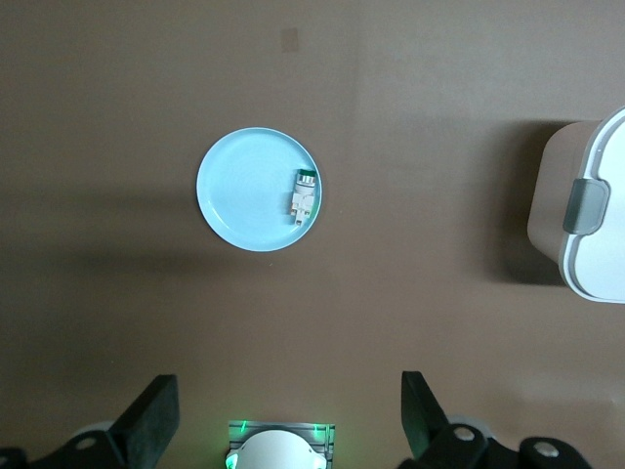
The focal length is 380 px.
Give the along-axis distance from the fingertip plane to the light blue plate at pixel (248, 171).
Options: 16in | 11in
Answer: 16in
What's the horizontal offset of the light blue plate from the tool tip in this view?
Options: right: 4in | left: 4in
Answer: left: 4in
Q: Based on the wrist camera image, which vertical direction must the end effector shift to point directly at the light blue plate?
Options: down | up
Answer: up
